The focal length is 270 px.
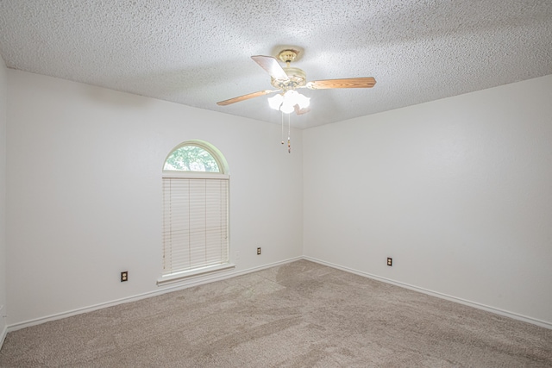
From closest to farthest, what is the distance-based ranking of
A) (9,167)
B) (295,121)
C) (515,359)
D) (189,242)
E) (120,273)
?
(515,359) → (9,167) → (120,273) → (189,242) → (295,121)

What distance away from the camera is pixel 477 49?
82.4 inches

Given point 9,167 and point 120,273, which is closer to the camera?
point 9,167

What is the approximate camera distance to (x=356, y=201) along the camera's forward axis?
411 centimetres

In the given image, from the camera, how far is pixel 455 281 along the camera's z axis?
311 cm

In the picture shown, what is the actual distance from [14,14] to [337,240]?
4187 millimetres

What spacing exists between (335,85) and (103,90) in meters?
2.45

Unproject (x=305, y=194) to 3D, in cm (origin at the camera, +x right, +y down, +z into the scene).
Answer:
(53, 18, 487)

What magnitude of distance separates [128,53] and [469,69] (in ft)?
9.49

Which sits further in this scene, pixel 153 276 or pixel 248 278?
pixel 248 278

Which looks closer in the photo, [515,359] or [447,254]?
[515,359]

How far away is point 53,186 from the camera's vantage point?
2627 mm

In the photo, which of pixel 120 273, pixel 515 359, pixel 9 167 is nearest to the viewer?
pixel 515 359

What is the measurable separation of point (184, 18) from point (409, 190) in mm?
3137

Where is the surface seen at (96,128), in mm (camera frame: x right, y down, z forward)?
(-1883, -578, 2869)

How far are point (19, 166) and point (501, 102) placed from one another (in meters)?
4.69

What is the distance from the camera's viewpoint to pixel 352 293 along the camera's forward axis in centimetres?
332

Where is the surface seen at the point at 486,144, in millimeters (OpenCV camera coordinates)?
(2230, -421, 2910)

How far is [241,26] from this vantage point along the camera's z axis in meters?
1.81

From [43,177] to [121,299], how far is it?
1465mm

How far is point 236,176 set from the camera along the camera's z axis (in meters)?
4.01

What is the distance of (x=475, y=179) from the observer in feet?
9.76

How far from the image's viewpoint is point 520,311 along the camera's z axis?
267 centimetres
